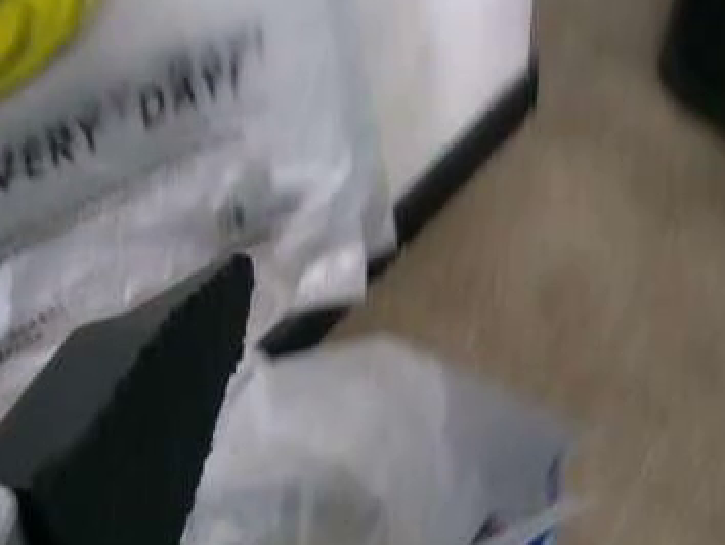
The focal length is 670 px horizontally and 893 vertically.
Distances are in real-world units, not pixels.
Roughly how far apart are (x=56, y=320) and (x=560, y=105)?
0.629 m

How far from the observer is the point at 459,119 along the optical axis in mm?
700

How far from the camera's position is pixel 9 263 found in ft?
1.109

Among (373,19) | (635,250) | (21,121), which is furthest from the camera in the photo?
(635,250)

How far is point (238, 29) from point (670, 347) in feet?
1.538

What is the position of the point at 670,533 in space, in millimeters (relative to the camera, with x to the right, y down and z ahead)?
(254, 161, 517)

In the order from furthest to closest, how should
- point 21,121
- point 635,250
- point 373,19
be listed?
point 635,250 → point 373,19 → point 21,121

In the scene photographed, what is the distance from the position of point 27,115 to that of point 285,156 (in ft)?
0.401

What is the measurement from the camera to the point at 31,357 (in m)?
0.353

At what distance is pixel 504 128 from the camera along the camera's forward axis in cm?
76.9

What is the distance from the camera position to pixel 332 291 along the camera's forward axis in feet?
1.340

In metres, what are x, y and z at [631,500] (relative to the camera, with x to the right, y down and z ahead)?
(0.228, 0.145, 0.536)

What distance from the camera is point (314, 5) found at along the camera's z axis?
347 millimetres

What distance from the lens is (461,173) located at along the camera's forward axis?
2.411 ft

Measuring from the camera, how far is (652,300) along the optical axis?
0.639 metres

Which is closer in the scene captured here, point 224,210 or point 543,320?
point 224,210

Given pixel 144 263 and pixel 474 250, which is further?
pixel 474 250

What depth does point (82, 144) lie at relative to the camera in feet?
1.108

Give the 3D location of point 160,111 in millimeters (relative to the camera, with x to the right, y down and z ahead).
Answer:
(-98, -60, 348)

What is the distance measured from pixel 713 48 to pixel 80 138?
2.158 feet

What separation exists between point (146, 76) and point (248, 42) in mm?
50

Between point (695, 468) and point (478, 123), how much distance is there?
351mm

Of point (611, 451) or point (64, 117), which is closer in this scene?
point (64, 117)
